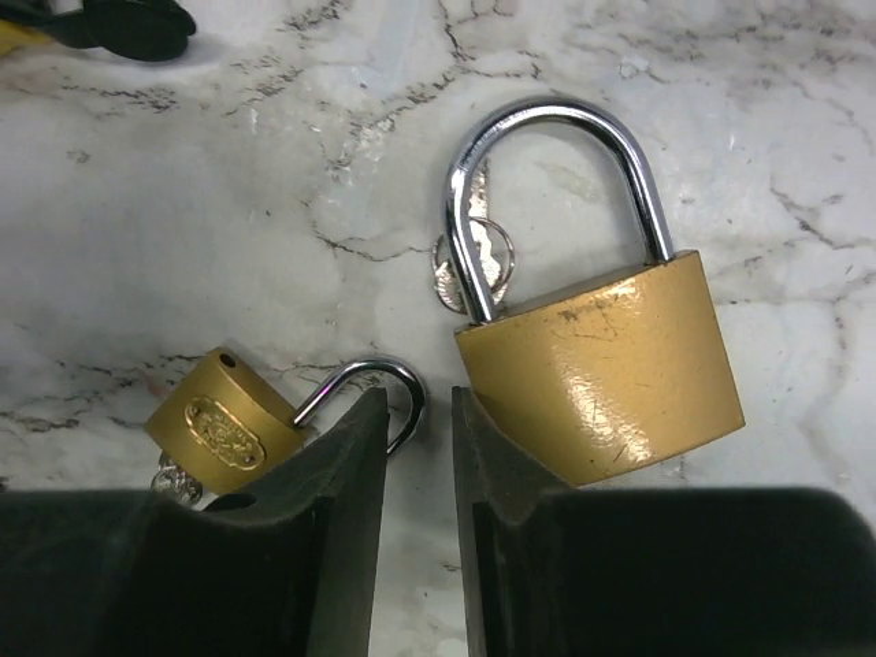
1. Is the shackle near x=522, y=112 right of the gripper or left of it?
right
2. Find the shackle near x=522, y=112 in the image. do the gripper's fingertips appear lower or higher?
lower
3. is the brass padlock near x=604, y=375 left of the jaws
no
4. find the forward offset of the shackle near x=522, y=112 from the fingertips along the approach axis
0.052 m
